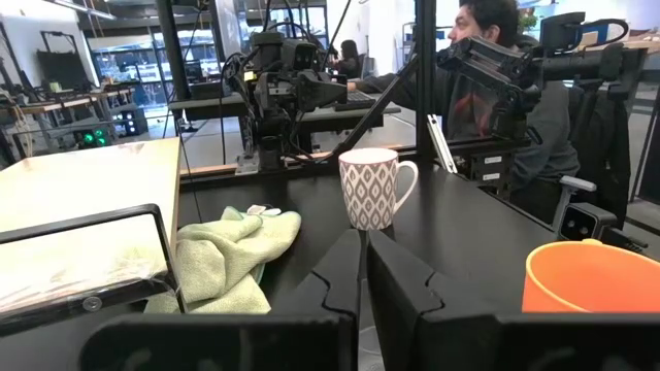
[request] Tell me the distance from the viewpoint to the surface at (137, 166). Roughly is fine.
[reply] 15 inches
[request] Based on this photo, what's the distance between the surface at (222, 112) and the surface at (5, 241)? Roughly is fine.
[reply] 41 inches
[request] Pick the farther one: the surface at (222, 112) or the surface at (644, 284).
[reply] The surface at (222, 112)
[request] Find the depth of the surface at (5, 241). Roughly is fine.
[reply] 5 inches
